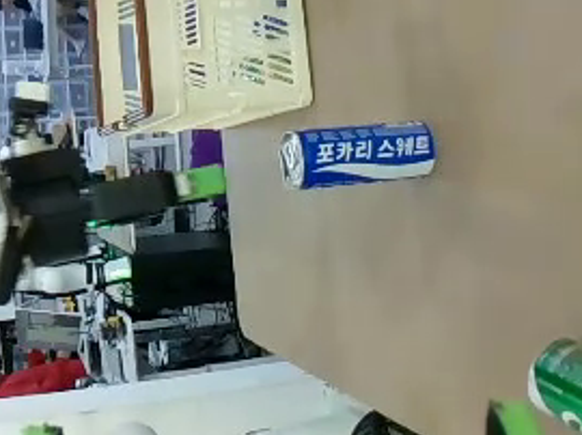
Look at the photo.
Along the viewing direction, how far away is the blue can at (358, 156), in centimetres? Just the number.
66.4

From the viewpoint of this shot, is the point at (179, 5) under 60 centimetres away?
No.

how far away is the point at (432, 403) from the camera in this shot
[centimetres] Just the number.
72.5

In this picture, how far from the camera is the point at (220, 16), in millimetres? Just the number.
870

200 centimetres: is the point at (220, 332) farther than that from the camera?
Yes.

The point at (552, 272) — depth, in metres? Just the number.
0.553

